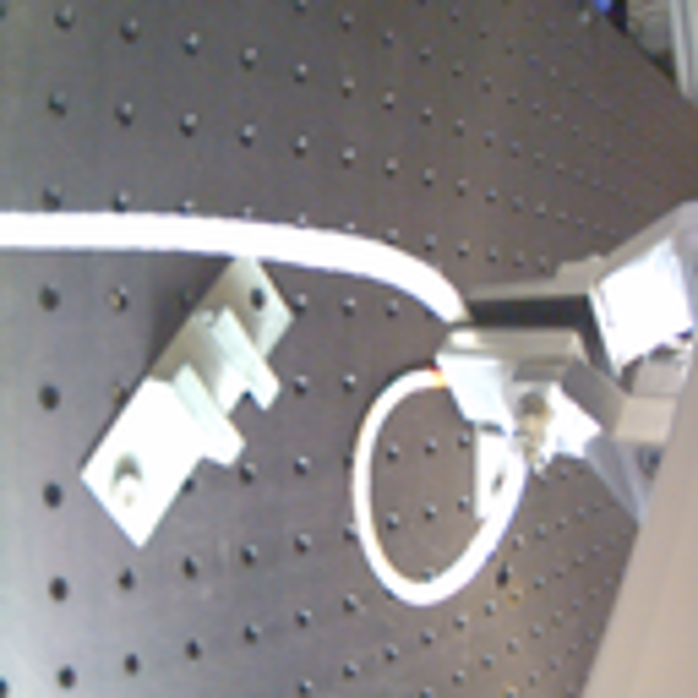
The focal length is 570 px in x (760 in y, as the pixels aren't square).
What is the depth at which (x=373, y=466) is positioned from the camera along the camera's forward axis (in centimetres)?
25.4

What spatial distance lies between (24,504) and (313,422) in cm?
11.6

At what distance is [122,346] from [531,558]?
0.843 feet

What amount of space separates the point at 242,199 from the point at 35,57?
8.7 cm

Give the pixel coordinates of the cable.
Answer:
(329, 253)

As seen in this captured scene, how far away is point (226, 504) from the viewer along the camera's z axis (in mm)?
211

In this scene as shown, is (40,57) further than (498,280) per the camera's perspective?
No

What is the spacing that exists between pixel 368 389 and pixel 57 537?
137 millimetres

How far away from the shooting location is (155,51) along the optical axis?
0.636ft

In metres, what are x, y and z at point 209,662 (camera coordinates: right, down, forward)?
(-0.052, 0.091, 0.205)

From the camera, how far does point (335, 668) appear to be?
24.1cm

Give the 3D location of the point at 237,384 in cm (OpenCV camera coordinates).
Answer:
(-4.0, 1.0, 21.1)

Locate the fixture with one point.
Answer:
(193, 395)

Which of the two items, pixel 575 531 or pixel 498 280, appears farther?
pixel 575 531

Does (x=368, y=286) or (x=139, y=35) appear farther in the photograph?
(x=368, y=286)

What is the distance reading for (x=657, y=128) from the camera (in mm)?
464

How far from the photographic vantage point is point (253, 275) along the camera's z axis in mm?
215

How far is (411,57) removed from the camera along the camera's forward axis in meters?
0.271

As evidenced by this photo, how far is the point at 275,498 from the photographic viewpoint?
22.4 cm
